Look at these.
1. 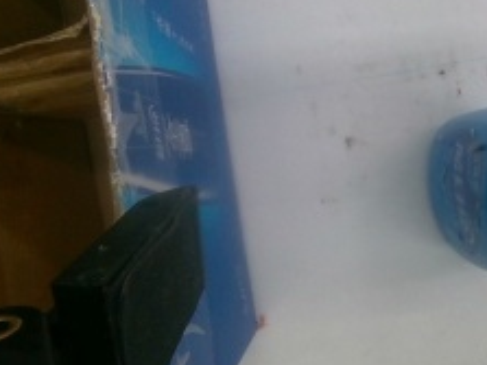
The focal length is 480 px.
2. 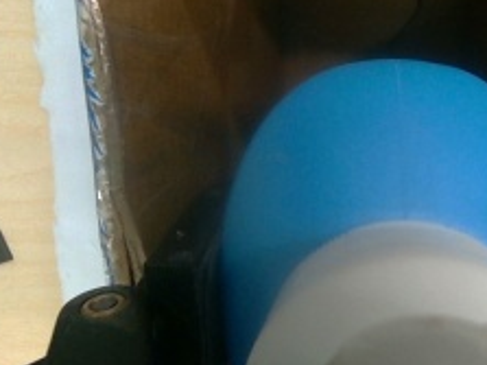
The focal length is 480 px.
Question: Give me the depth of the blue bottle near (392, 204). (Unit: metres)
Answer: 0.066m.

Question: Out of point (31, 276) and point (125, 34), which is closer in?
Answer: Point (125, 34).

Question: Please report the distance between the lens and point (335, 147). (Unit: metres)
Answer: 0.074m.

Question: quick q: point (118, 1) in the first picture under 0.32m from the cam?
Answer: Yes.

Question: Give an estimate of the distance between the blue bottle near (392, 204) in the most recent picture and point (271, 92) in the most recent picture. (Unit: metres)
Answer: 0.151m.

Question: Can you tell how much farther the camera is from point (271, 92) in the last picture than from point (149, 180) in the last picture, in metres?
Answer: 0.104m.

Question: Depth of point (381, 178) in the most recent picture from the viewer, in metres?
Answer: 0.069m.

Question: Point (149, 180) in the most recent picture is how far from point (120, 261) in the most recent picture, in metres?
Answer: 0.018m.

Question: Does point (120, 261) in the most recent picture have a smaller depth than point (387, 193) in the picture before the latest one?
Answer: Yes.

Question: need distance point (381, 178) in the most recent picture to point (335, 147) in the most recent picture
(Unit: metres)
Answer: 0.009m.

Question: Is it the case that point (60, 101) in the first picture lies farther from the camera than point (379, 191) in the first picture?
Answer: No.

